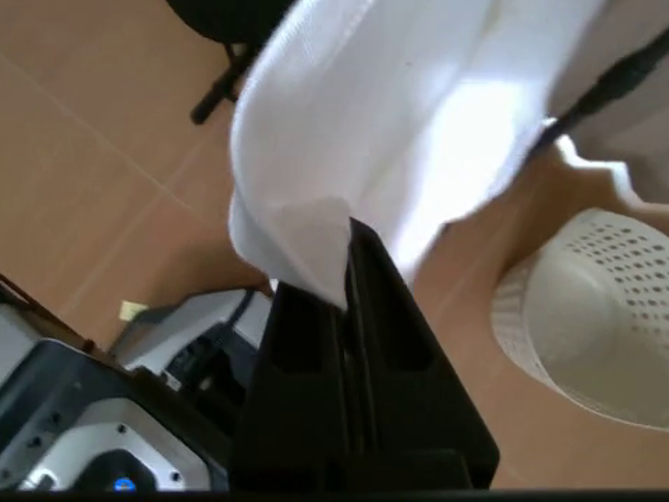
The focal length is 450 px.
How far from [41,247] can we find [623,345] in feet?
5.331

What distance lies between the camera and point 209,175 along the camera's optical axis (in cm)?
132.2

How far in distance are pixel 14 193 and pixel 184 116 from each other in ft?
1.895

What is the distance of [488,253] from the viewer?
4.253ft

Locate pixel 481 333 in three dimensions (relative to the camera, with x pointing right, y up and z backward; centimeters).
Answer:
(40.6, -23.0, -127.5)

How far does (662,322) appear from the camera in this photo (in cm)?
108.3

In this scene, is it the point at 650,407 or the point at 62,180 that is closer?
the point at 650,407

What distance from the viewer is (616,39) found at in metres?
0.898

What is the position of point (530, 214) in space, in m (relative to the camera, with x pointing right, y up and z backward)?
(0.550, 0.104, -1.306)

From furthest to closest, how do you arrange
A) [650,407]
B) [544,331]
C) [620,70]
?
[544,331]
[650,407]
[620,70]

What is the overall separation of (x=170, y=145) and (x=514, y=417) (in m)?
1.256

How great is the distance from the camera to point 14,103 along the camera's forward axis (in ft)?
4.395

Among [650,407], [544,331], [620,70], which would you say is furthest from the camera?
[544,331]

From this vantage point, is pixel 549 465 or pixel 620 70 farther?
pixel 549 465

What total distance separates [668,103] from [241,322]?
0.999m

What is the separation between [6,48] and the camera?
136.3 cm

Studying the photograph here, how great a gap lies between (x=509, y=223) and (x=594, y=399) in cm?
50.2

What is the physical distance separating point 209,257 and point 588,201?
1.089 metres

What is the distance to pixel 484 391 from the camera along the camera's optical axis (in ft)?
4.126

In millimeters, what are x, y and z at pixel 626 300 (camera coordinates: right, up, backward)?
(734, -125, -1179)

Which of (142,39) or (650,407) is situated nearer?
(650,407)

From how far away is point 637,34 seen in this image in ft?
2.824

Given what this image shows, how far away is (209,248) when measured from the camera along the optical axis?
1298 millimetres
